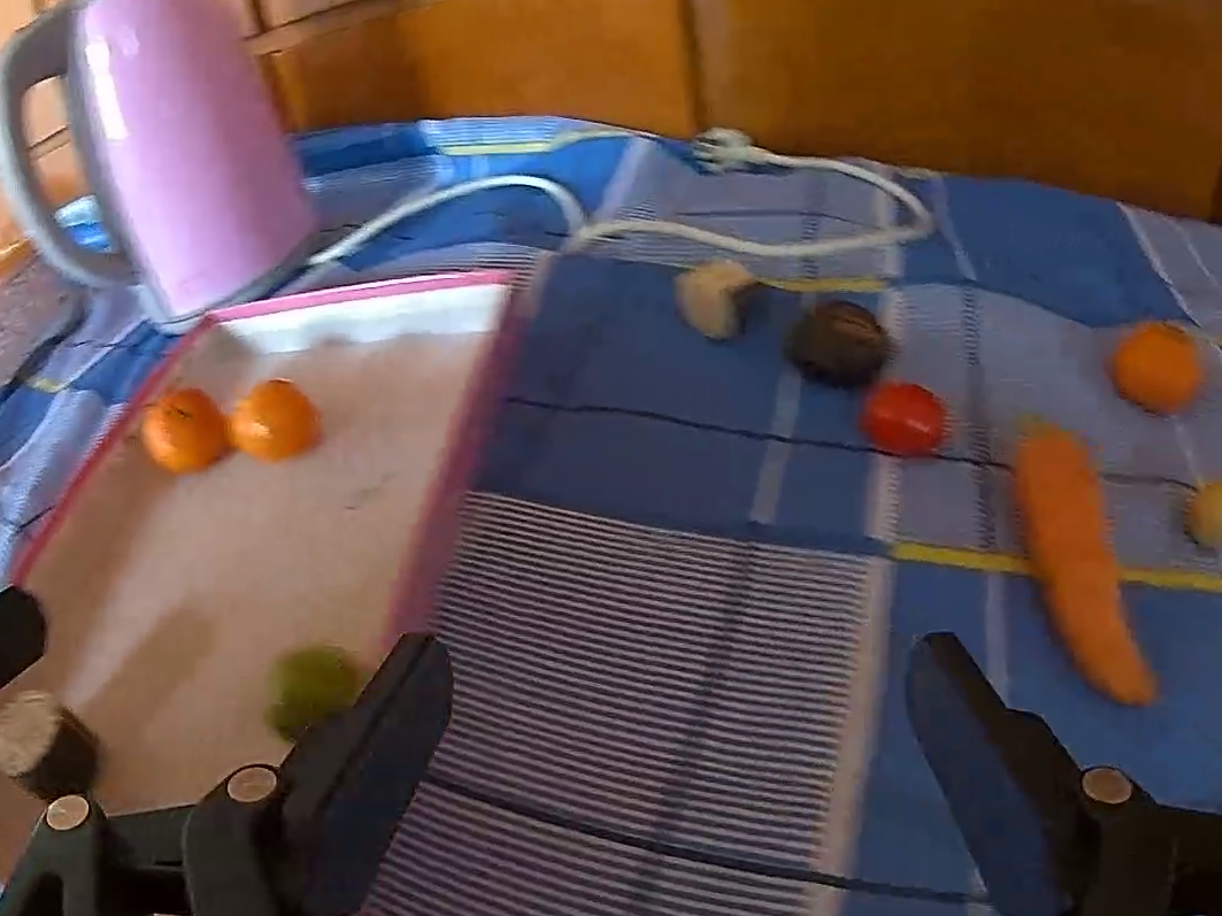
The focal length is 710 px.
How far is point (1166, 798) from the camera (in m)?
0.138
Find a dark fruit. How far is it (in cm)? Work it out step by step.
Position in the image: (839, 341)
Opposite edges: (794, 322), (885, 367)
Size in the image = sqrt((885 - 794)^2 + (367 - 322)^2) = 102 px
Real size: about 4.1 cm
Distance from the camera = focal length * real size / size in the image = 710 * 4.1 / 102 = 28.5 cm
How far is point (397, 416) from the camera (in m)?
0.280
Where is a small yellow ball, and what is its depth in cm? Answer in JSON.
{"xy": [1219, 510], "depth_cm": 19.1}
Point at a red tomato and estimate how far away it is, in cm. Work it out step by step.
Position in the image: (906, 418)
Opposite edges: (861, 410), (948, 429)
Size in the image = sqrt((948 - 861)^2 + (429 - 410)^2) = 89 px
Real size: about 3.2 cm
Distance from the camera = focal length * real size / size in the image = 710 * 3.2 / 89 = 25.5 cm
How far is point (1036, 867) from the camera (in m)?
0.061
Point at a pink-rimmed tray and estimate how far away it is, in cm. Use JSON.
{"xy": [463, 447], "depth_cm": 23.6}
